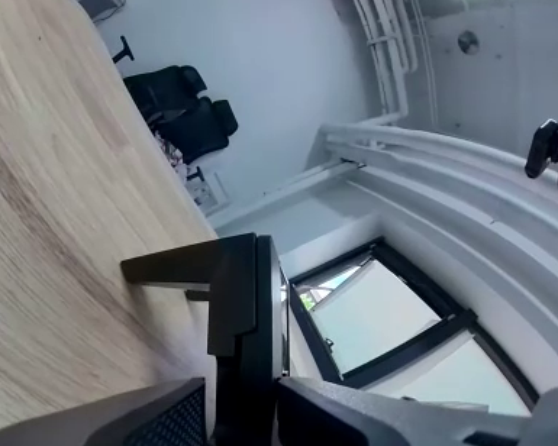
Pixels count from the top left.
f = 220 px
Q1. I want to know how far the spot at <297, 146> is from the spot at <84, 364>. [metres]
A1. 2.57 m

Q2. Order the spot at <84, 364> and the spot at <407, 174> by distance to the camera: which is closest?
A2. The spot at <84, 364>

Q3. Give me the range from the camera to the spot at <297, 146>. [metres]
A3. 2.45 m

